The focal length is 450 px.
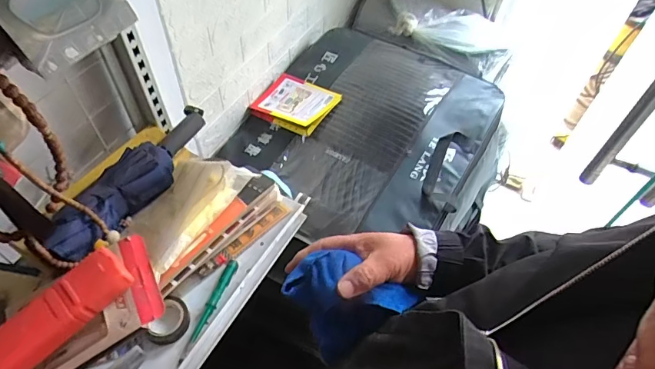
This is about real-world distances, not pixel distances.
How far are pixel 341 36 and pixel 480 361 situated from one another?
1.136 m

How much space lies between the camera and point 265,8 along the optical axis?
1.061 m

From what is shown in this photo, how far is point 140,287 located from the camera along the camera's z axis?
0.561m

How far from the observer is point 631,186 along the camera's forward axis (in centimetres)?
169.8

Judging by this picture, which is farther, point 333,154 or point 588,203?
point 588,203

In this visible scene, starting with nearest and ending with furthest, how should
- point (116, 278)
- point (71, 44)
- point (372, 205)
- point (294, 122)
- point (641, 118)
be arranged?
point (71, 44) < point (116, 278) < point (641, 118) < point (372, 205) < point (294, 122)

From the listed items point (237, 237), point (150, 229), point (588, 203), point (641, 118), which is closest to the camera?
point (150, 229)

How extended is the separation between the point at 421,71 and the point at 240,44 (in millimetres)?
477

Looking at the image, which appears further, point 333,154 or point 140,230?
point 333,154

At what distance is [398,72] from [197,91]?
0.529 m

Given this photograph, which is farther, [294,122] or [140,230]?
[294,122]

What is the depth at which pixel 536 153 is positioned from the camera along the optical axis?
1658 millimetres

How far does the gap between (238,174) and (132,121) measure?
0.229 m

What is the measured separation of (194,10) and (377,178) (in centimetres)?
52.4

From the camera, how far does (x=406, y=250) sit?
477 mm

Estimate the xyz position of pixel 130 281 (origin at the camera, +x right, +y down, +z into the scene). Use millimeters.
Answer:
(-247, 122, 559)

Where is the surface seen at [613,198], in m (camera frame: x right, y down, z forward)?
(1.113, 0.055, 1.733)

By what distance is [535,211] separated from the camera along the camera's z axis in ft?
5.992

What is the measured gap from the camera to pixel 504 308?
1.003ft

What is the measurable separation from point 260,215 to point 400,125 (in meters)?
0.503

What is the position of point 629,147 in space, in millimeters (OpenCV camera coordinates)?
(585, -71, 865)

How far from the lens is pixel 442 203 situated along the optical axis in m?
0.977

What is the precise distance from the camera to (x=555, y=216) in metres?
1.818
